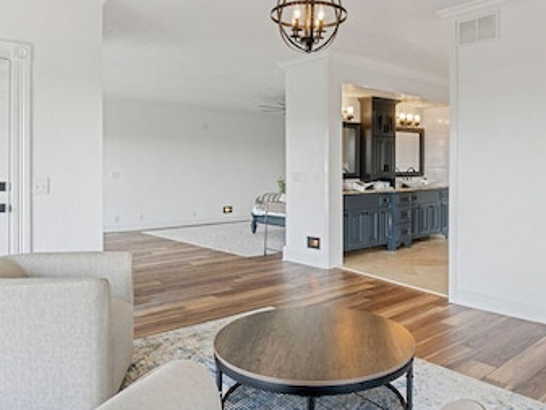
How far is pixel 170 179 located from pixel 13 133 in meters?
6.80

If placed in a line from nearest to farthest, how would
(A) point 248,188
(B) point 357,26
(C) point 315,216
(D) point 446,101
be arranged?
(B) point 357,26, (C) point 315,216, (D) point 446,101, (A) point 248,188

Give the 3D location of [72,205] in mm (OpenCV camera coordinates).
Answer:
(-1503, 6, 3927)

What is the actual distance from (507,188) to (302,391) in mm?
2882

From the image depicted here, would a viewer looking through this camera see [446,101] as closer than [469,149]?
No

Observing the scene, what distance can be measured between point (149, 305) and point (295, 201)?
2526 mm

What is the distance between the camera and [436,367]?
2.80 metres

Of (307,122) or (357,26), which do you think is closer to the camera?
(357,26)

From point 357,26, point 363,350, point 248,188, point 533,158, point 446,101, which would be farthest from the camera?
point 248,188

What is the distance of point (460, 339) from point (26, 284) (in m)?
2.66

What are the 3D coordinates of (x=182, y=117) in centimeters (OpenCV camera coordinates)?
(-185, -183, 1063)

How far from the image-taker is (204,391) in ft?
3.94

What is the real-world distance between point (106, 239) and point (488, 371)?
728 cm

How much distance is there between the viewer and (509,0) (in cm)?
374

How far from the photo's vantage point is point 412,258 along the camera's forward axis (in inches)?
250

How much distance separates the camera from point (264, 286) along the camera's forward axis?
5051 millimetres

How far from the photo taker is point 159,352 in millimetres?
3206

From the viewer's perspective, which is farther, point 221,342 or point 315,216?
point 315,216

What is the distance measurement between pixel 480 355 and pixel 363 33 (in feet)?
11.0

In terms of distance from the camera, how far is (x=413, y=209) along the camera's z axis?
7302 millimetres

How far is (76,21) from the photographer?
3.92 metres

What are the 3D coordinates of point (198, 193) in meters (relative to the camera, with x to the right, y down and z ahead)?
(-1.56, -0.23, 10.87)

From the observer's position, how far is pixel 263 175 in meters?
11.9
